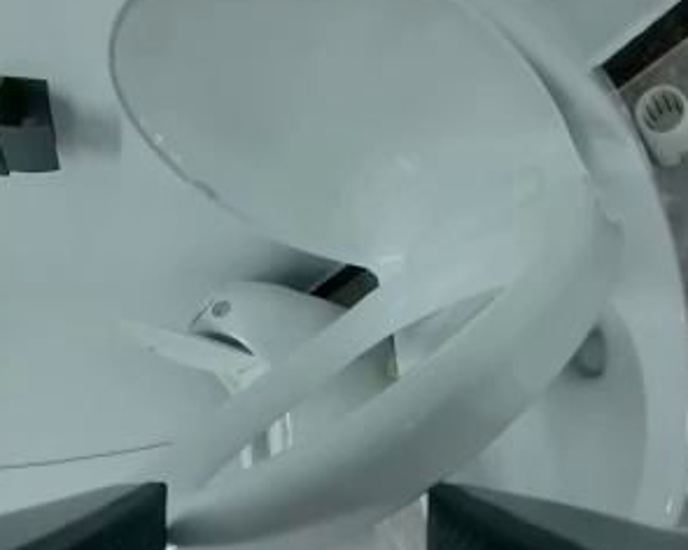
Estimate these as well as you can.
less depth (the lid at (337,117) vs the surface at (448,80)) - The surface at (448,80)
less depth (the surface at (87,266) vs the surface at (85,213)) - The surface at (85,213)
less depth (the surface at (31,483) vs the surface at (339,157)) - The surface at (339,157)
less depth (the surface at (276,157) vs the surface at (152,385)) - The surface at (276,157)
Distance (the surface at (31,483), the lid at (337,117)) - 166.1 cm
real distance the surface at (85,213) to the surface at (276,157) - 77.1 cm
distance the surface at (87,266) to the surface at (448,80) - 127.1 cm
